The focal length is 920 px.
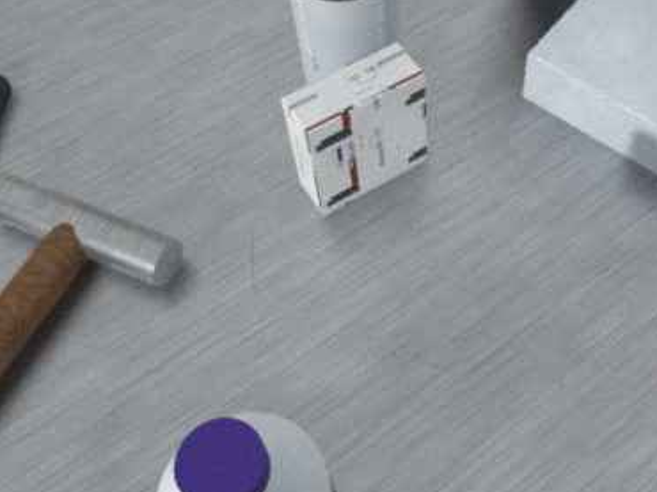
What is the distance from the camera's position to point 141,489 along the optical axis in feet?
1.551

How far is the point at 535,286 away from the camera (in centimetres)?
49.9

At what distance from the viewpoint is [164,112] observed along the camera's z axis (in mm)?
584

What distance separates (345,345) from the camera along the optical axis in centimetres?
49.6

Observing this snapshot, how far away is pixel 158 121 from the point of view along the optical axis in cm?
58.1

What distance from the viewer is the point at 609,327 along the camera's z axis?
0.483m

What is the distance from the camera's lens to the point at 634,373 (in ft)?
1.539

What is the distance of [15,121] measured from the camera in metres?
0.592

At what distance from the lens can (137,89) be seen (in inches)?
23.44
